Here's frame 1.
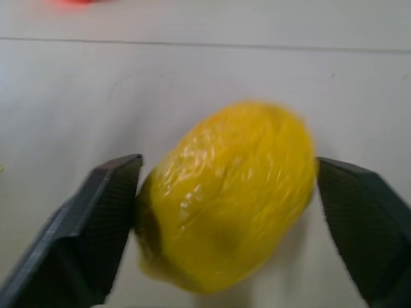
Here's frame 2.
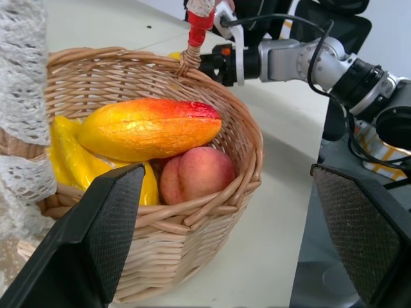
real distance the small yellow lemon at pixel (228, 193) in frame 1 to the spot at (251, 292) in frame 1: 1.9 in
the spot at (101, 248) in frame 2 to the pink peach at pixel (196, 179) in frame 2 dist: 5.6 in
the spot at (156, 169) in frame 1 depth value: 3.2 in
